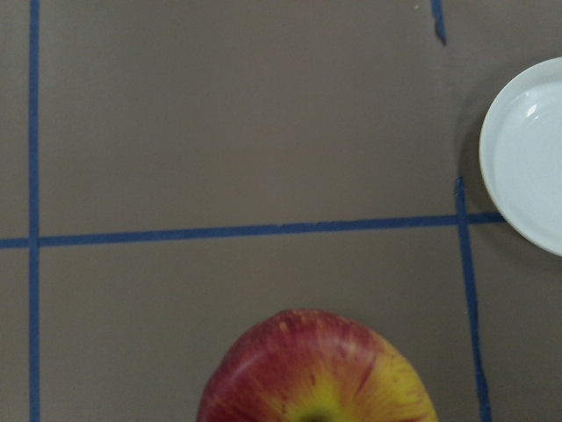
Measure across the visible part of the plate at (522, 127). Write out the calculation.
True span ≈ 14.6 cm
Opposite edges: (520, 74), (520, 233)
Span in the image = 233 - 74 = 159 px
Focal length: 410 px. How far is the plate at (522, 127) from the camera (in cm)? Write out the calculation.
Distance = focal length × true span / span in the image = 410 × 14.6 / 159 = 37.6 cm
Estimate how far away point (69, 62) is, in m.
0.413
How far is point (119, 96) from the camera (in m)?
0.406
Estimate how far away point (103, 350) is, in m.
0.383
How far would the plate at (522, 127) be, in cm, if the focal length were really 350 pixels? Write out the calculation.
Distance = focal length × true span / span in the image = 350 × 14.6 / 159 = 32.1 cm
